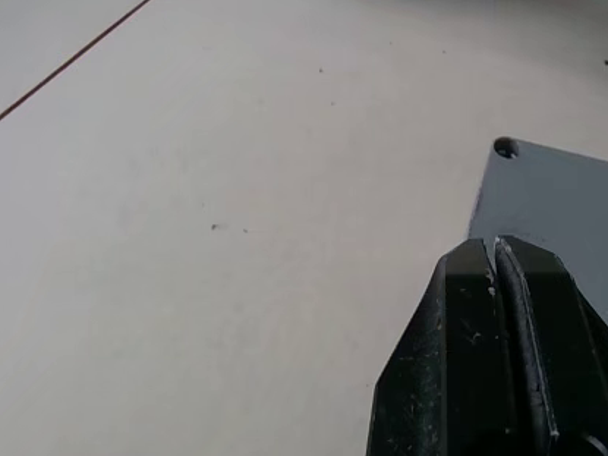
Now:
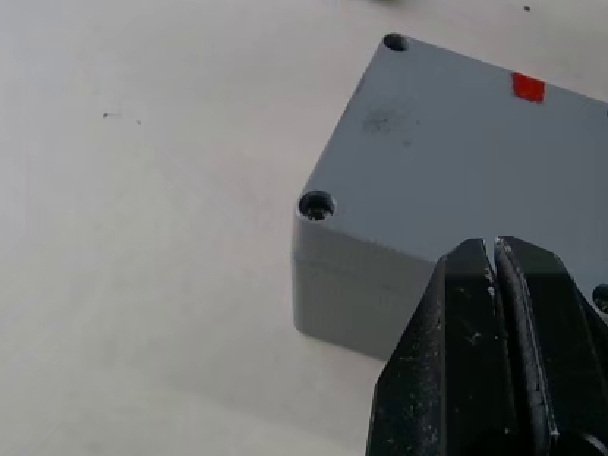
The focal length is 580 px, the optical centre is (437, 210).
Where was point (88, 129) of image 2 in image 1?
[198, 245]
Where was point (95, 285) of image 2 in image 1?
[224, 413]
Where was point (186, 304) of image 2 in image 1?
[313, 427]
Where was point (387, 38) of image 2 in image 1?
[497, 144]
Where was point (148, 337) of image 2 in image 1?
out of view
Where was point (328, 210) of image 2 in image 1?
hidden
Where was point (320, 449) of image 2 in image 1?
out of view
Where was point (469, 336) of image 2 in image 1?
on the gripper
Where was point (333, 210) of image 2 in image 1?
hidden
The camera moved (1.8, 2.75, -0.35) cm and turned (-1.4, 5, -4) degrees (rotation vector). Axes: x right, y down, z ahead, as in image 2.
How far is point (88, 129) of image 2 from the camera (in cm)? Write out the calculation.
Match in image 1: (198, 245)
Lens distortion: small
Without the rotation = (198, 245) rotated by (1.4, -5, 4) degrees = (135, 213)
Disparity in y = 213 - 129 = 84 px
Pixels from centre = 213 - 210 = 3 px
Depth = (focal length * move down - pixels from centre * move ahead) / disparity = (580 * 2.75 - 3 * (-0.35)) / 84 = (1595 - (-1.05)) / 84 = 1596.05 / 84 = 19.0 cm
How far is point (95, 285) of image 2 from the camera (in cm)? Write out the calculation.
Match in image 1: (224, 413)
Lens distortion: small
Without the rotation = (224, 413) rotated by (1.4, -5, 4) degrees = (153, 387)
Disparity in y = 387 - 285 = 102 px
Pixels from centre = 387 - 210 = 177 px
Depth = (focal length * move down - pixels from centre * move ahead) / disparity = (580 * 2.75 - 177 * (-0.35)) / 102 = (1595 - (-61.95)) / 102 = 1656.95 / 102 = 16.2 cm
